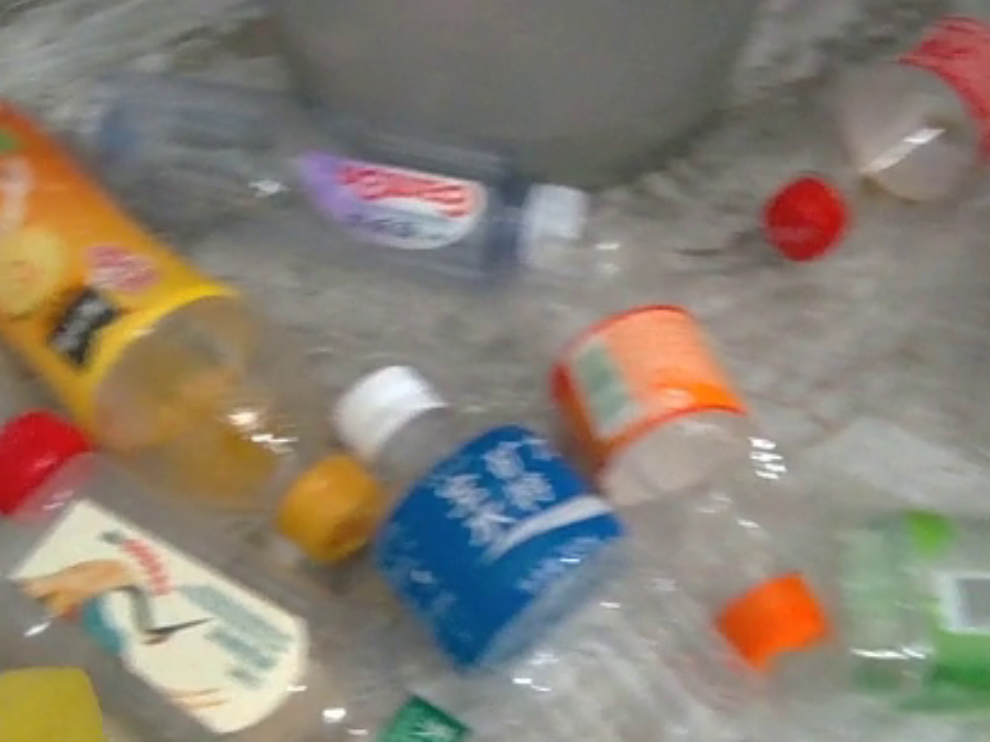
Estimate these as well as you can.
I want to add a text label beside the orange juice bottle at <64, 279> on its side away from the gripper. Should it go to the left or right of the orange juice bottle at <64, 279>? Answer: Left
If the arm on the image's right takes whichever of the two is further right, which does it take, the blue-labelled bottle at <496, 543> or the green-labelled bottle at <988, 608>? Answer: The green-labelled bottle
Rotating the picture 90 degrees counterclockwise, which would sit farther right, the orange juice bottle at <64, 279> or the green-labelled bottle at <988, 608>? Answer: The green-labelled bottle
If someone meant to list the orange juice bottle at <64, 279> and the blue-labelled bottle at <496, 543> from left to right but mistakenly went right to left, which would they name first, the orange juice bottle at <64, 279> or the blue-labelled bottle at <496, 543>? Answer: The blue-labelled bottle
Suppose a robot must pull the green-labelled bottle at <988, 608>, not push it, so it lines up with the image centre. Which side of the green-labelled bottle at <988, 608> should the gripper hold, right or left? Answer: Left
